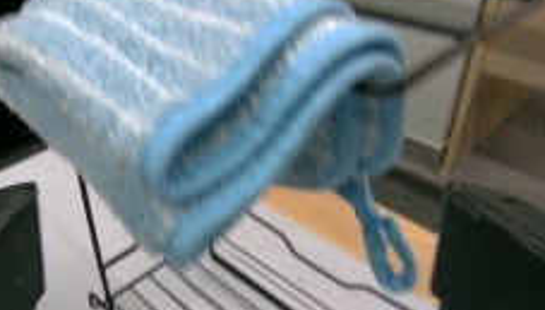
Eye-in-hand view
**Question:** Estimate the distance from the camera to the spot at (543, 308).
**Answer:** ~8.0 centimeters

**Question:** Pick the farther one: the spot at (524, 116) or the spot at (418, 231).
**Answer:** the spot at (524, 116)

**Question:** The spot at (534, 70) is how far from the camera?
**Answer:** ~136.0 centimeters

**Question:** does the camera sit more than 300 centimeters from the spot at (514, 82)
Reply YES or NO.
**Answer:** NO

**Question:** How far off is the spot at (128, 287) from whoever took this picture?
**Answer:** ~41.6 centimeters

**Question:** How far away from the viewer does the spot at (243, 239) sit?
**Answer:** ~47.3 centimeters

